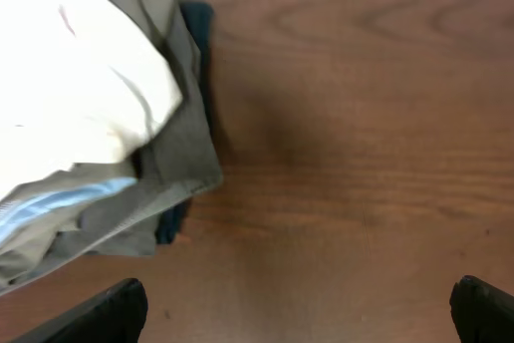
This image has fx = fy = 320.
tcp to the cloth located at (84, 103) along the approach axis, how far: About 0.140 m.
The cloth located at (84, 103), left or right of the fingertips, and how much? 0.141 m left.
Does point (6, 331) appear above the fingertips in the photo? No.
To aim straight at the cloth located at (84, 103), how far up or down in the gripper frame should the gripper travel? 0.025 m up.
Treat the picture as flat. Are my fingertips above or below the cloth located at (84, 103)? Below.
